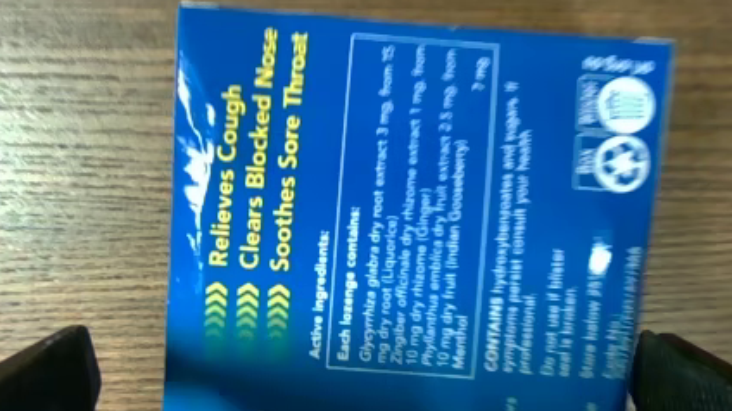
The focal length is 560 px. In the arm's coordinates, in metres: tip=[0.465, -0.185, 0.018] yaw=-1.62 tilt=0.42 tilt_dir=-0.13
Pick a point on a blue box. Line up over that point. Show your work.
Blue box: at (416, 163)
Spot straight below the gripper: (378, 357)
Error right in the picture ≈ 0.005 m
Error up in the picture ≈ 0.033 m
Picture right, in the arm's axes = (cos(yaw), sin(yaw)) = (cos(-1.62), sin(-1.62)) = (-0.049, -0.999)
Picture up, in the arm's axes = (-sin(yaw), cos(yaw)) = (0.999, -0.049)
Move = error right × picture right + error up × picture up = 0.005 × (-0.049, -0.999) + 0.033 × (0.999, -0.049) = (0.033, -0.007) m
Target = tip + move = (0.465, -0.185) + (0.033, -0.007) = (0.498, -0.192) m
Length of the move = √(0.033² + (-0.007)²) = 0.034 m
Lined up already (within 0.02 m)? 0.034 ≥ 0.02, so no
